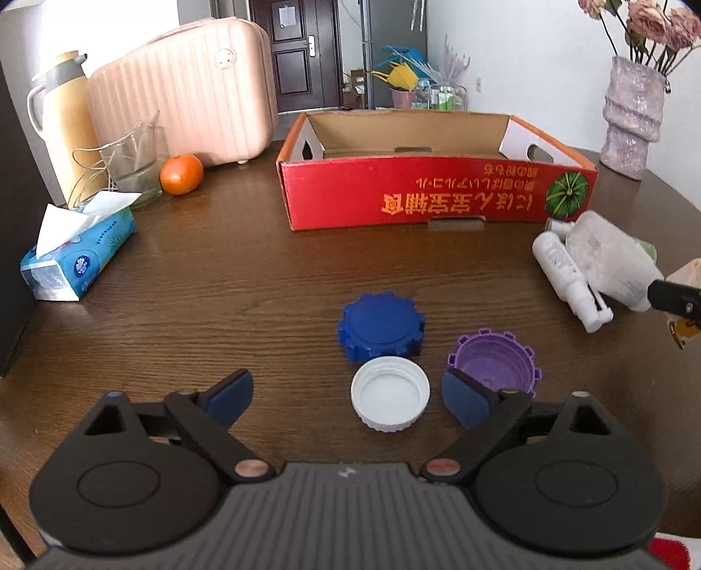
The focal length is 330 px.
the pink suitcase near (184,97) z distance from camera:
14.6 inches
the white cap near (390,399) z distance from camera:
6.3 inches
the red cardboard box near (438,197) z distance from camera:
11.2 inches
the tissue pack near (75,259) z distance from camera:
9.5 inches
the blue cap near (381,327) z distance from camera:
7.6 inches
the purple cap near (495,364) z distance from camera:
6.6 inches
